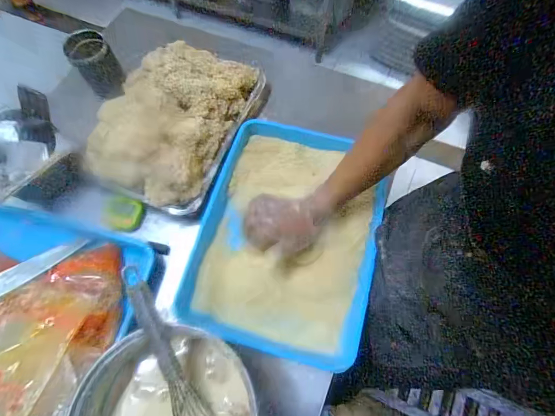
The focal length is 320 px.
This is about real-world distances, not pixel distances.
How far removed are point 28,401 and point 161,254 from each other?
266 millimetres

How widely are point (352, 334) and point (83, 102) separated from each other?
1250mm

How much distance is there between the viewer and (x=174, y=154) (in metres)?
0.566

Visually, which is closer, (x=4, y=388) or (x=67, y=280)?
(x=4, y=388)

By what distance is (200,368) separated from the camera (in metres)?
0.463

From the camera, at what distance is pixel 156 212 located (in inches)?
24.24

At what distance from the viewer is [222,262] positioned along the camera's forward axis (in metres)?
0.571

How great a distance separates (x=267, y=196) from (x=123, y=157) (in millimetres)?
268

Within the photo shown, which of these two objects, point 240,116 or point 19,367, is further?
point 240,116

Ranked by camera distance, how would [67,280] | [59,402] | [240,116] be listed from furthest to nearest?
[240,116], [67,280], [59,402]

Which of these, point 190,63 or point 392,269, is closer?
point 392,269

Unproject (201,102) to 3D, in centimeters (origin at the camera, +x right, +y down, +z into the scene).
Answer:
(-14.7, -20.3, 60.7)

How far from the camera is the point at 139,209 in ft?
1.981

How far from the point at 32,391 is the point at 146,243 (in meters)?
0.256

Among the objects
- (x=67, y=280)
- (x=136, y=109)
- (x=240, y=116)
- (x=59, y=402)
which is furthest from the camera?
(x=240, y=116)

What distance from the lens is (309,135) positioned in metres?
0.647

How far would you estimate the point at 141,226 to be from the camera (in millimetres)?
594

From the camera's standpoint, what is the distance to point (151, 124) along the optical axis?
572 millimetres

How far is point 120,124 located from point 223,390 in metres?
0.497

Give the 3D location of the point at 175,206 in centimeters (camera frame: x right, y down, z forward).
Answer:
(-18.7, -0.3, 58.1)

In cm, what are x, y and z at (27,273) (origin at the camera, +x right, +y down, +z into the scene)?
(-41.7, 11.0, 52.9)

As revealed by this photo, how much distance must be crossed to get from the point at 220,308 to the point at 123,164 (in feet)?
1.009

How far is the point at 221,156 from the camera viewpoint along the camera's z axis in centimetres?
63.2
